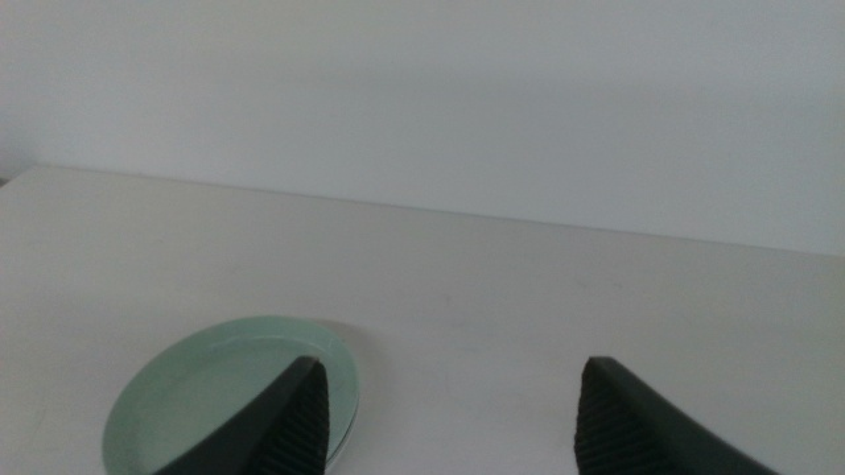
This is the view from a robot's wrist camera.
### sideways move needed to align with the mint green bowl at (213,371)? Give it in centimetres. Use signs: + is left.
18.2

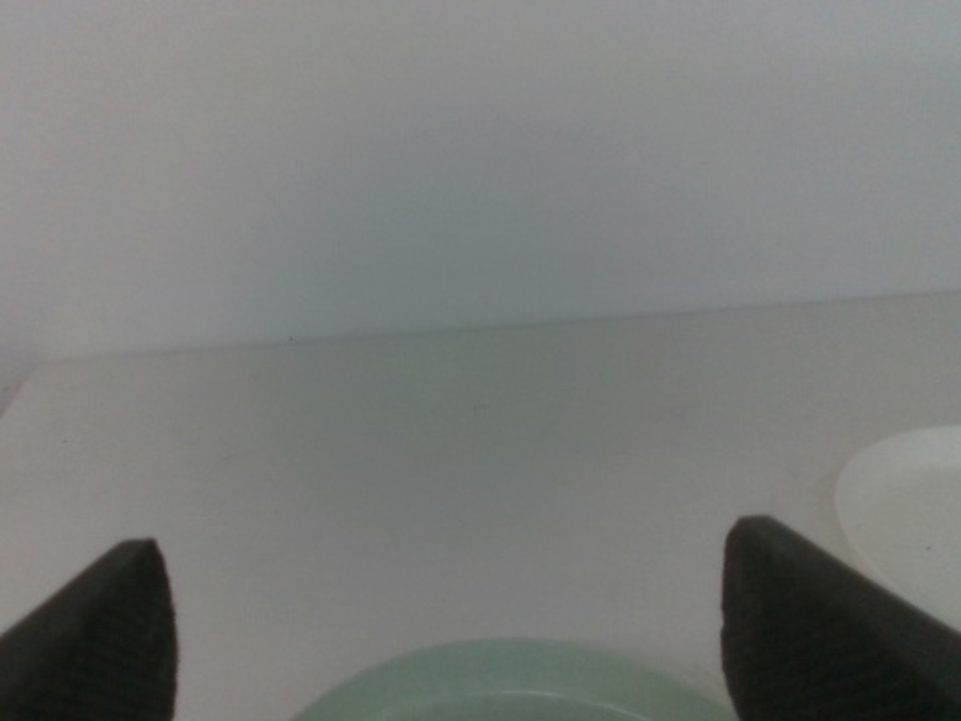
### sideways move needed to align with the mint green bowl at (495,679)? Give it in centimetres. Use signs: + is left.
-2.3

